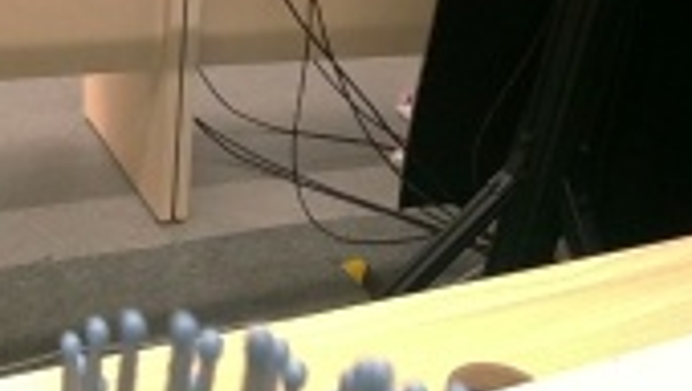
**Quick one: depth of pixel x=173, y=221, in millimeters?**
about 1750 mm

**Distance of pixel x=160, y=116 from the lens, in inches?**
about 66.0 in

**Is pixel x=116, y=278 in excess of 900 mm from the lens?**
yes

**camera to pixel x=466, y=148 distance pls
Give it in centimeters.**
about 155.3 cm

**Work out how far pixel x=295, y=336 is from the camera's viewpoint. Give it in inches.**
about 17.2 in

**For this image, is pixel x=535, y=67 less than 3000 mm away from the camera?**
yes

